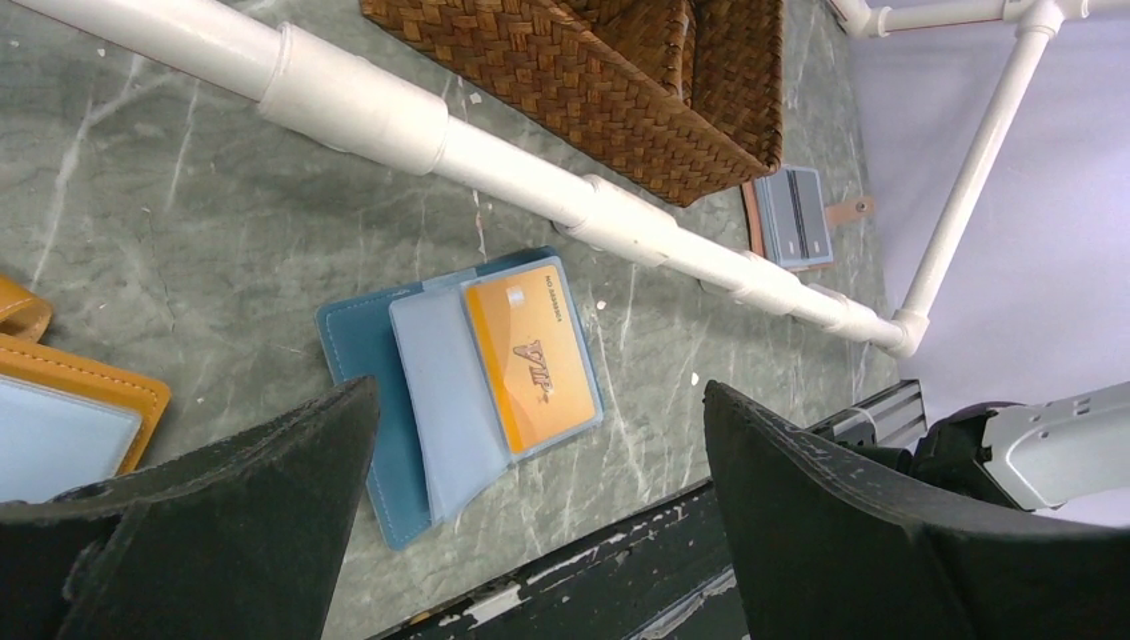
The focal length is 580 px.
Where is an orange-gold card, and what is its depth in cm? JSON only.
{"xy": [516, 303], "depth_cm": 29.2}
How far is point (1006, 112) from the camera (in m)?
0.565
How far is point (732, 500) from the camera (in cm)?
12.3
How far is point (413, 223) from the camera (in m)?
0.283
